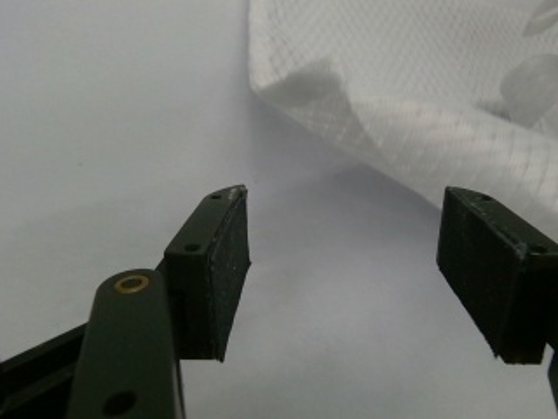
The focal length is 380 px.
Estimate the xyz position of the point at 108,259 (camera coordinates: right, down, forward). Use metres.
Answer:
(-0.062, 0.018, 0.144)

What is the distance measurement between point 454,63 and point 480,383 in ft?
0.600

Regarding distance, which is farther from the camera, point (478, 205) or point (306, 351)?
point (306, 351)

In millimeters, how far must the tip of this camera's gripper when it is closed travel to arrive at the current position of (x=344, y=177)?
72

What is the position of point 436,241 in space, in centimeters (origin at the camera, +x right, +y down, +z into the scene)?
(7.4, 1.5, 17.3)

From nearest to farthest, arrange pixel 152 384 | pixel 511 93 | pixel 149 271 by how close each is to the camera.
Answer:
pixel 152 384 < pixel 149 271 < pixel 511 93

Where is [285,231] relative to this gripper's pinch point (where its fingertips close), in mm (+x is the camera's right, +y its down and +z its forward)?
(-15, 7, 52)

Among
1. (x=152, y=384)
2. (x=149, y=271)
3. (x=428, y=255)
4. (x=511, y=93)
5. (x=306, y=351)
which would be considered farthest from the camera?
(x=511, y=93)

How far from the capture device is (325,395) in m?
0.138

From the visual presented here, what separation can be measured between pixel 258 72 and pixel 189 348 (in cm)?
14.6

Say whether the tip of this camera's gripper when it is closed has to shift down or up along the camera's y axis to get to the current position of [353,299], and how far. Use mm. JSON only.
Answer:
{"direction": "down", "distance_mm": 35}

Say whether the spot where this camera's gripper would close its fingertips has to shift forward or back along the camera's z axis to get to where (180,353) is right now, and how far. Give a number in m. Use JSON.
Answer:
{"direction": "back", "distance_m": 0.032}

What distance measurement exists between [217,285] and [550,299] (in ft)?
0.212

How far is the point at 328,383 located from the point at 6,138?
158 millimetres

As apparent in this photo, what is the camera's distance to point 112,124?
6.60 inches

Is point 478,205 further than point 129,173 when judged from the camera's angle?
No

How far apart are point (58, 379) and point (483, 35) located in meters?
0.293

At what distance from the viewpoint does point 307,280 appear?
155 mm

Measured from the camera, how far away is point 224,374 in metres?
0.136

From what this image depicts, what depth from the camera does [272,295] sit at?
15.0 centimetres

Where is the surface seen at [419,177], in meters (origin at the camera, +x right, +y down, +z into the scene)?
(0.065, -0.015, 0.171)

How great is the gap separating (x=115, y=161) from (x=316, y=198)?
86 mm

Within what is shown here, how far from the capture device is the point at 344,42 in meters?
0.217

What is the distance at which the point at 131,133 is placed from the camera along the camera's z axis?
0.168 metres

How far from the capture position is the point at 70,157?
0.158 m

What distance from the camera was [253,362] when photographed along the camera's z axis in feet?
0.457
